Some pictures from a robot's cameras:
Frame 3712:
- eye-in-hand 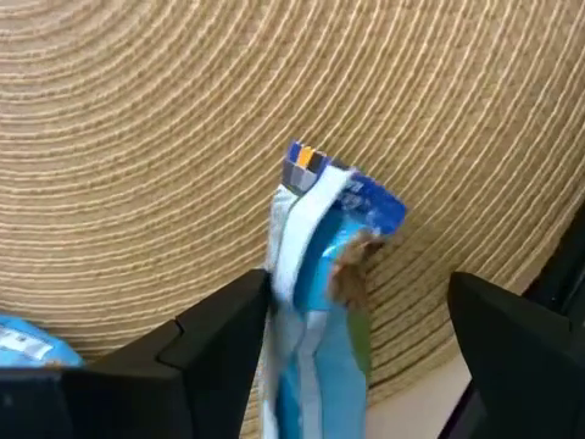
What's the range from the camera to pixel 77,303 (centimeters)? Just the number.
13.7
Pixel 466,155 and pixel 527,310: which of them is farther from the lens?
pixel 466,155
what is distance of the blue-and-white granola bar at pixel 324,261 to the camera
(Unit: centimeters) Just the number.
9.6
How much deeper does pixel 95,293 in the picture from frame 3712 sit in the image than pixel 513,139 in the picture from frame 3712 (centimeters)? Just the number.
2.6
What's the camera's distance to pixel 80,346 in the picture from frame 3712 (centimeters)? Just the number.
14.0
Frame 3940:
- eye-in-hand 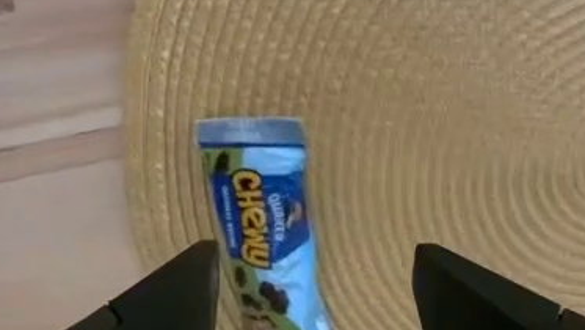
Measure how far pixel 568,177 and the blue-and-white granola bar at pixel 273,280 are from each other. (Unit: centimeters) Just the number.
12.4
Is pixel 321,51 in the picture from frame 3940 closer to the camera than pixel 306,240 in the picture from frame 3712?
no
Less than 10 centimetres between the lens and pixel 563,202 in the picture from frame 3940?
no
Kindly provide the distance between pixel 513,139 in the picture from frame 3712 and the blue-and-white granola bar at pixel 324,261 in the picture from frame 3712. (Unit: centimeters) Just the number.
6.6
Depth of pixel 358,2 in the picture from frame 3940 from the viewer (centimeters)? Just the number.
17.9
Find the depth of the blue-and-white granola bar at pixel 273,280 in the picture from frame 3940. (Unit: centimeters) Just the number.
18.7
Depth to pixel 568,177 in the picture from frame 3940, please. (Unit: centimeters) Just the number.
20.4
